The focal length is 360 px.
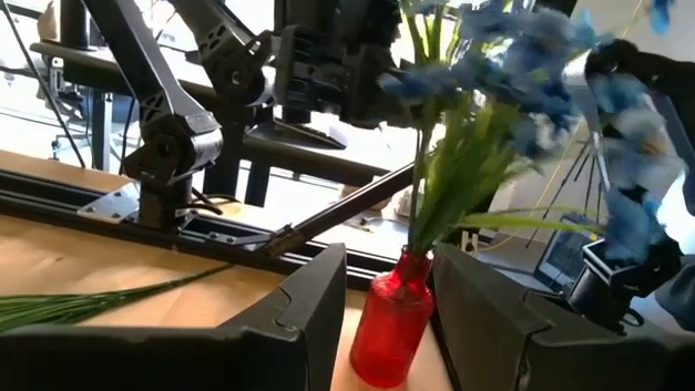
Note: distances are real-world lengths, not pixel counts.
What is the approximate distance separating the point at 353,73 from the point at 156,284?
0.288 meters

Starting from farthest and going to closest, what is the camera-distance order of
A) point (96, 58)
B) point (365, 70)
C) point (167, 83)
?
1. point (96, 58)
2. point (167, 83)
3. point (365, 70)

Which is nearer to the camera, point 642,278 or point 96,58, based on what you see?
point 642,278

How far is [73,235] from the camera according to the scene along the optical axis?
0.406 meters

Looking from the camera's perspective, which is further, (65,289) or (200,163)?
(200,163)

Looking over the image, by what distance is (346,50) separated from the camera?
259 millimetres

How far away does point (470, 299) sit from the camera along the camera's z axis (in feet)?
0.239

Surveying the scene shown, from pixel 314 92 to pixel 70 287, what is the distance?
0.960 feet

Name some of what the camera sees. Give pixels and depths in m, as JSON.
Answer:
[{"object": "red vase", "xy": [389, 322], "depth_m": 0.291}]

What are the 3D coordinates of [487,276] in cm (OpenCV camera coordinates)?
(3.1, 1.8, 8.0)

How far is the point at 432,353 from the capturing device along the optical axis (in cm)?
37.7

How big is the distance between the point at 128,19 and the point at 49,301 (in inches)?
11.16

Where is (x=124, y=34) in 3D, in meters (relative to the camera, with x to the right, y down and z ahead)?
(-0.233, -0.168, 0.375)

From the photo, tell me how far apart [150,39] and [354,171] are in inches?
18.83

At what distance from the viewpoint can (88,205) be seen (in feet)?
1.448

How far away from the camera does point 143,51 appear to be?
1.246 ft

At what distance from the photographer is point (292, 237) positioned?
43.8 centimetres

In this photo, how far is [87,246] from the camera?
0.393 meters
